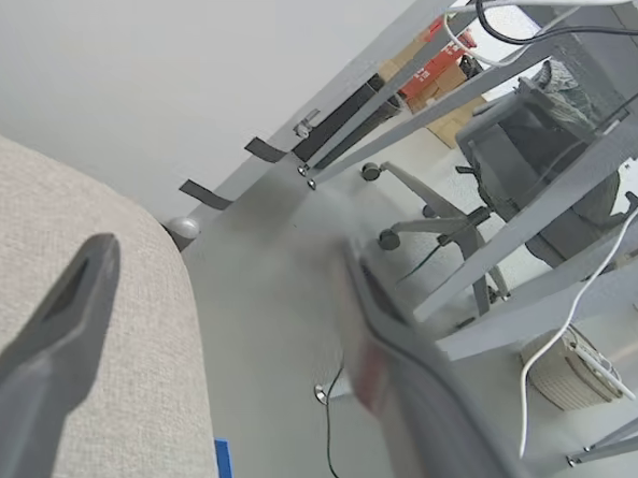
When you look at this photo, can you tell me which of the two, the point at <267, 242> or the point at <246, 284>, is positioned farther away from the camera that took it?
the point at <267, 242>
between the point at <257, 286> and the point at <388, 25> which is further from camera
the point at <257, 286>
